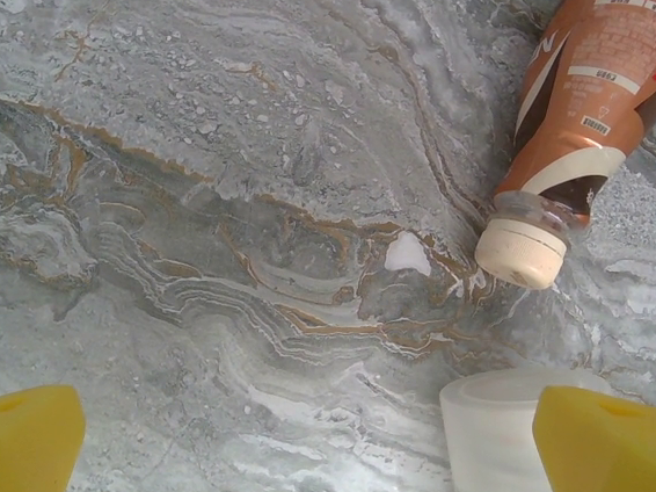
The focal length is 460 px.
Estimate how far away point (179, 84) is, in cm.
17.6
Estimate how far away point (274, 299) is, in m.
0.174
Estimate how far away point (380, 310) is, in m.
0.186
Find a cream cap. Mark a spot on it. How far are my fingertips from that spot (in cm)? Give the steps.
Where the fingertips would meet: at (307, 412), depth ≈ 9.3 cm
Cream cap: at (522, 253), depth ≈ 17.4 cm
Ahead = object depth - fingertip depth = 17.4 - 9.3 = 8.1 cm
Right of the fingertips ≈ 8.3 cm
Down from the fingertips ≈ -3.0 cm
Distance = sqrt(ahead^2 + right^2 + down^2) = sqrt(8.1^2 + 8.3^2 + (-3.0)^2) = 12.0 cm
